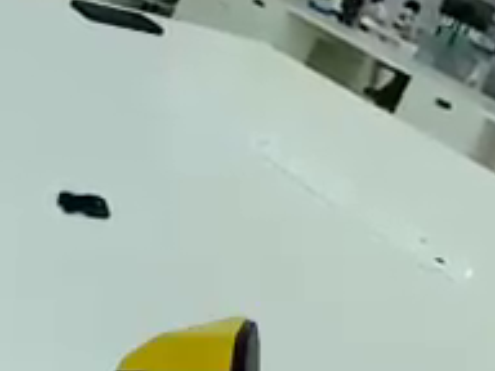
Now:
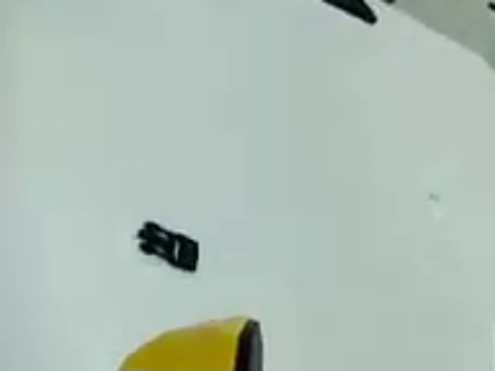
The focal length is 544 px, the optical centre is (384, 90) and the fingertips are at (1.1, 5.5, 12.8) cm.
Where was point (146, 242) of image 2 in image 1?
[65, 205]
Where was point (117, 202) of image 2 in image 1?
[33, 186]
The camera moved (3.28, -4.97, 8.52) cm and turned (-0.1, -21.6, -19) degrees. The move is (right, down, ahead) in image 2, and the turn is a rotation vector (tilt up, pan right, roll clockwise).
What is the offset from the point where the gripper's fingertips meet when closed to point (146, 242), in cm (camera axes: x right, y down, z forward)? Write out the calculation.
In image 1: (65, 205)
Lens distortion: too large to triangulate
Estimated depth ≈ 23.5 cm
Right of the camera ≈ -11.4 cm
Down from the camera ≈ 7.2 cm
Offset = (right, down, depth) − fingertips = (-11.4, 7.2, 23.5) − (1.1, 5.5, 12.8) = (-12.5, 1.7, 10.7) cm
Is that point where the fingertips would close? no
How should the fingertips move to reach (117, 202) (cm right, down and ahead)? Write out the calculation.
In image 1: (33, 186)
Lens distortion: too large to triangulate
Estimated depth ≈ 24.2 cm
Right of the camera ≈ -13.2 cm
Down from the camera ≈ 5.5 cm
Offset = (right, down, depth) − fingertips = (-13.2, 5.5, 24.2) − (1.1, 5.5, 12.8) = (-14.3, 0.0, 11.4) cm
Is that point where the fingertips would close? no
